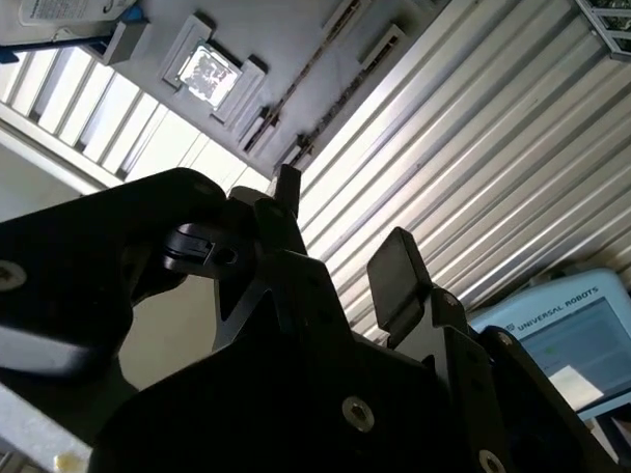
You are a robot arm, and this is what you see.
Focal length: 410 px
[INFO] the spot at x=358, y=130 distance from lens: 34.1 cm
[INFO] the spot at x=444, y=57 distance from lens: 31.1 cm
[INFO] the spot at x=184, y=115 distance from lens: 33.1 cm
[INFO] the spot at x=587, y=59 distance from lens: 30.9 cm
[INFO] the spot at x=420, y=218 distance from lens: 38.4 cm
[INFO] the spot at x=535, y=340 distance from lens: 40.9 cm
